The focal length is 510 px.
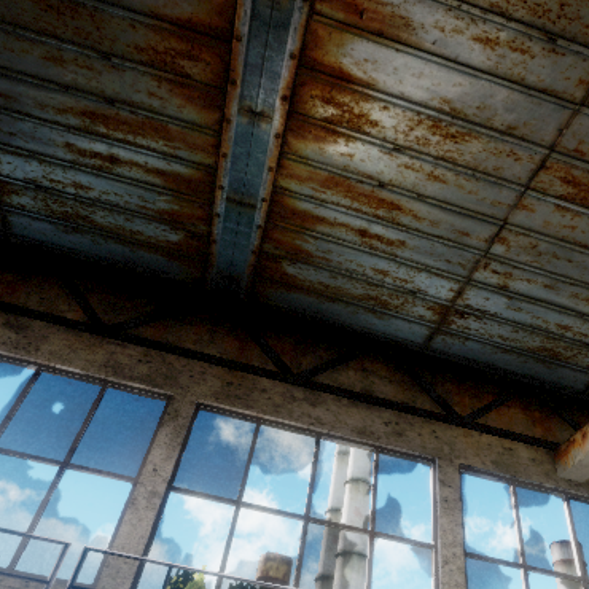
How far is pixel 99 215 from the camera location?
26.7 feet

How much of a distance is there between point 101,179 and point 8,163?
51.6 inches

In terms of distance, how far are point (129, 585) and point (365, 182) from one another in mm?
5663

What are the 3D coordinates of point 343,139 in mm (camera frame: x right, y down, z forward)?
(642, -1966, 6558)

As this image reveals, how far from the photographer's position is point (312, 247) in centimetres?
786

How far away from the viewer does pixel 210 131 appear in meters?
6.85

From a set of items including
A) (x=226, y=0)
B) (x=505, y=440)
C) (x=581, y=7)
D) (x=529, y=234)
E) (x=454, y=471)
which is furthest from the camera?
(x=505, y=440)

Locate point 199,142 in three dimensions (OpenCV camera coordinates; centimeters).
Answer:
(-123, -200, 699)

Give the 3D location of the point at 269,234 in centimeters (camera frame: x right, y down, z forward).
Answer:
(-35, -89, 786)

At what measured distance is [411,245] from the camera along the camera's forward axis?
7.47 m

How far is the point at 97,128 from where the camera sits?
7088 mm

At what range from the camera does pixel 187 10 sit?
588 centimetres

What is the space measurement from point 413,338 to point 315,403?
7.20 ft

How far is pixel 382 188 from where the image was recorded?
6917mm

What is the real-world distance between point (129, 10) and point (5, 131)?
8.74 ft

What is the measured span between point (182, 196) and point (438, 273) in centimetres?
399

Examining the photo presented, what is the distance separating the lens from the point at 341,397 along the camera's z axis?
8030 millimetres

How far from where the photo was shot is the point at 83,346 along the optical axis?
7.76 meters

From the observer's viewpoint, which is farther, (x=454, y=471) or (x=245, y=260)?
(x=245, y=260)

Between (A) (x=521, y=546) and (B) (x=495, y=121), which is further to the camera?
(A) (x=521, y=546)

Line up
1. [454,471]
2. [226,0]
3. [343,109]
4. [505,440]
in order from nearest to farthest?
[226,0], [343,109], [454,471], [505,440]

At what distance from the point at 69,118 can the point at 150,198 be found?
1.41m

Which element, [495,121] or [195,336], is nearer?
[495,121]
